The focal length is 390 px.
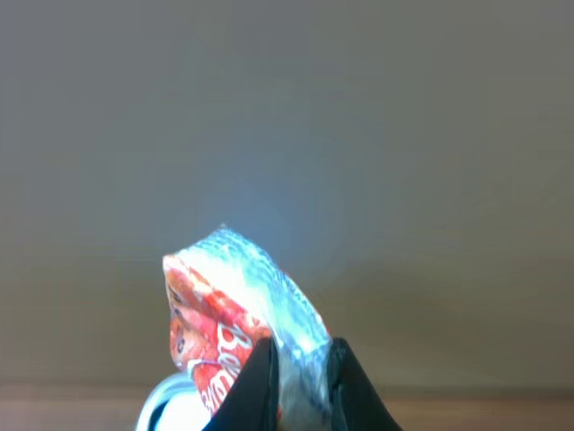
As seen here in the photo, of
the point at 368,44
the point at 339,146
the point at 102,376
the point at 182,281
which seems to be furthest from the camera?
the point at 102,376

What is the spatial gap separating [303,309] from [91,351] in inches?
11.01

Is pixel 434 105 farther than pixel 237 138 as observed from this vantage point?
No

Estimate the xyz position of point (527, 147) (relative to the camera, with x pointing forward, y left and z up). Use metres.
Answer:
(0.179, -0.116, 0.032)

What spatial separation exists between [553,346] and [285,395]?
257 millimetres

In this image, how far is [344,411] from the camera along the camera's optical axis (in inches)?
2.38

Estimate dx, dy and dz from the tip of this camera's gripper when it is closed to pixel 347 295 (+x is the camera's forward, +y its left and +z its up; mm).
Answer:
(150, -34, -16)

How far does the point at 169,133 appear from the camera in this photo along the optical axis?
0.647 ft

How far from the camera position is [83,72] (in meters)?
0.185

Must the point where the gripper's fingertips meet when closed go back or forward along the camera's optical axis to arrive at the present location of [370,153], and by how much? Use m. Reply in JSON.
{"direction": "forward", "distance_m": 0.096}

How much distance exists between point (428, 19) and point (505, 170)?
0.083 metres

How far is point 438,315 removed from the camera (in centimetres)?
24.6

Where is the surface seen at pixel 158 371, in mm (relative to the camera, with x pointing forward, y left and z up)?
(311, 101, -124)

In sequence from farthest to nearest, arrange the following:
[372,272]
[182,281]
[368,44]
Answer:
[372,272], [368,44], [182,281]

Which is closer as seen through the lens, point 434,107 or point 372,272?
point 434,107

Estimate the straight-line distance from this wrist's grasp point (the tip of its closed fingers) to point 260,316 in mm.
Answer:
18

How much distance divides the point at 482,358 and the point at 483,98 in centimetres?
18.8

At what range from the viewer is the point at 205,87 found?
18.2cm

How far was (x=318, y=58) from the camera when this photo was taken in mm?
169

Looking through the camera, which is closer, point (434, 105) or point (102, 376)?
point (434, 105)

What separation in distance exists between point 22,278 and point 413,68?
0.909 ft

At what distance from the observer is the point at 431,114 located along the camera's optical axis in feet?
0.579

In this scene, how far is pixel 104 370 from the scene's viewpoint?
0.317 metres

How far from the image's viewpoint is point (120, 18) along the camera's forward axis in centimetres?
17.0

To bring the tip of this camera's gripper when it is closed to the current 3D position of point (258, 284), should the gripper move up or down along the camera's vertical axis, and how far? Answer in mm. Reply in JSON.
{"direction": "up", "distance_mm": 18}

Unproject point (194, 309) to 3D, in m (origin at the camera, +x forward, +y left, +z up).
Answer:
(0.110, 0.026, -0.026)

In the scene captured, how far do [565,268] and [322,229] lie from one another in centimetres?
14.3
